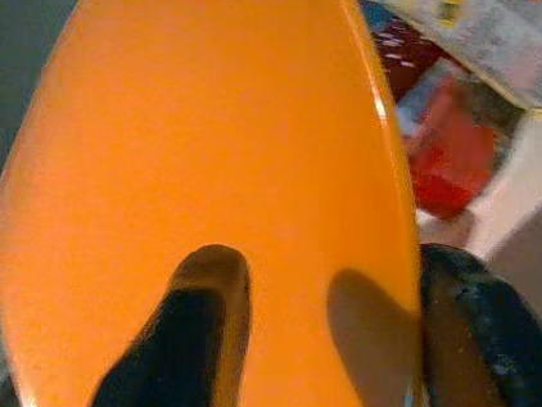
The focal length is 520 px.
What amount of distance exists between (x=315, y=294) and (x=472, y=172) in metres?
0.378

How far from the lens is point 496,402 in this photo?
0.201 ft

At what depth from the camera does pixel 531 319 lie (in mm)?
68

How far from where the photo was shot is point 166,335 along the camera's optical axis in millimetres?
69

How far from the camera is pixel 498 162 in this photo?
0.451 metres

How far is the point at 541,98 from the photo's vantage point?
0.425 m

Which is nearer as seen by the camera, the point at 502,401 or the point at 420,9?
the point at 502,401

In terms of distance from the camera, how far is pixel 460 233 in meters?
0.488

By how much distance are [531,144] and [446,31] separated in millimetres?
129

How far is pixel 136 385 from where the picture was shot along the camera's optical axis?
63mm

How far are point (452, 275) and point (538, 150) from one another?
1.379 feet

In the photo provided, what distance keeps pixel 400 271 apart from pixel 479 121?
0.398 m

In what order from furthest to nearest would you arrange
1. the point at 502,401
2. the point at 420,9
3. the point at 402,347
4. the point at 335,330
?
the point at 420,9 → the point at 335,330 → the point at 402,347 → the point at 502,401

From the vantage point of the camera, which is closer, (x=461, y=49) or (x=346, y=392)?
(x=346, y=392)

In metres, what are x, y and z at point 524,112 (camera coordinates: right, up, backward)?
(0.235, 0.084, -0.474)

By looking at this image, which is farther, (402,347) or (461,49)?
(461,49)

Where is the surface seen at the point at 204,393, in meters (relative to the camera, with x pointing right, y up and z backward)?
(-0.008, -0.023, -0.062)

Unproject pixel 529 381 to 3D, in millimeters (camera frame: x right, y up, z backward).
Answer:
(31, -21, -59)

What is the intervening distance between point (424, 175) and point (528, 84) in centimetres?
11.3

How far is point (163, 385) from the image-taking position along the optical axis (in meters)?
0.062

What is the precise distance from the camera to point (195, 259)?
0.295 feet

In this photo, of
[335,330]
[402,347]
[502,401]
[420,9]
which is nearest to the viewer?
[502,401]

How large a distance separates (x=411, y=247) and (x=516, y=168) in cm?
41.0
